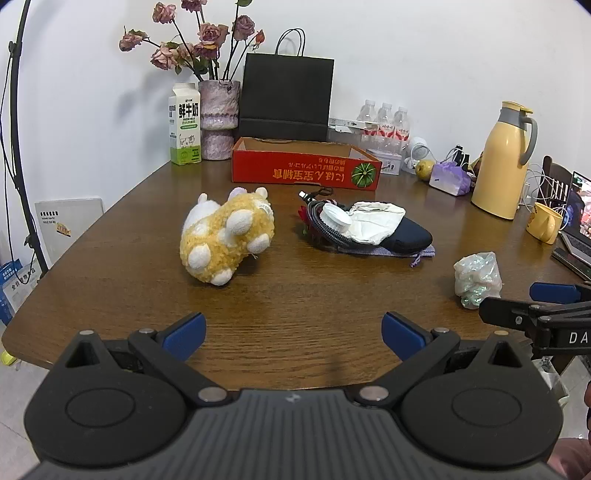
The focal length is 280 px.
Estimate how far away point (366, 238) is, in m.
0.317
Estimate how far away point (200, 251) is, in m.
0.233
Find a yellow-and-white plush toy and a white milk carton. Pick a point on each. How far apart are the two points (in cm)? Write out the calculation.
Yellow-and-white plush toy: pixel (218, 235), depth ≈ 23.8 cm
White milk carton: pixel (183, 110), depth ≈ 62.9 cm
Gap across the image ≈ 41.7 cm
Depth gap = 62.9 - 23.8 = 39.1 cm
Total distance = √(gap across the image² + depth gap²) = √(41.7² + 39.1²) = 57.2 cm
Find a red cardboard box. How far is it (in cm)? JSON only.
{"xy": [290, 162], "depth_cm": 55.2}
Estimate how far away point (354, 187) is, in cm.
59.4
